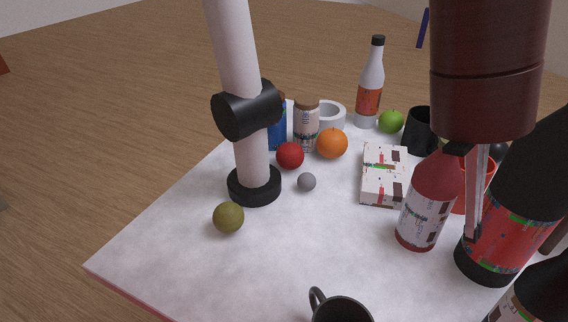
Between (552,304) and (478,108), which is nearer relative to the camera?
(478,108)

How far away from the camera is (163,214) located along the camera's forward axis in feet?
1.990

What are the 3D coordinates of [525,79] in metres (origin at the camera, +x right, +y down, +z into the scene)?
(0.155, -0.052, 0.199)

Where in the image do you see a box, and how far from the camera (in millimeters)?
(384, 175), 628 millimeters

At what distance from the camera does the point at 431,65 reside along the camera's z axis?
0.765 ft

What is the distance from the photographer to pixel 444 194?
44.1 centimetres

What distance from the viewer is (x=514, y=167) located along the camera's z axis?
374mm

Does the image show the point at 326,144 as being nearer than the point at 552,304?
No

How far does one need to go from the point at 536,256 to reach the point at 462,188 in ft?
0.513

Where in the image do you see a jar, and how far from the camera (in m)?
[306, 121], 0.690 m

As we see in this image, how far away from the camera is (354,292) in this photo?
475 millimetres

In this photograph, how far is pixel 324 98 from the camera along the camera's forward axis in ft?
7.612

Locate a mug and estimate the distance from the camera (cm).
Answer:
(338, 312), 39.9 cm

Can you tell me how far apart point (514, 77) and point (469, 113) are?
33 mm

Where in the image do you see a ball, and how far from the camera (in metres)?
(306, 181), 0.623 metres

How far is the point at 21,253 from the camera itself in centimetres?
130.0

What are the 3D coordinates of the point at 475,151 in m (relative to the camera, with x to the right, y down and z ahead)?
(0.153, -0.008, 0.248)

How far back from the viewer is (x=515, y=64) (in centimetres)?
19.4

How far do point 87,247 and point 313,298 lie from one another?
125.6 cm

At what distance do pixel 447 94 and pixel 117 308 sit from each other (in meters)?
1.271
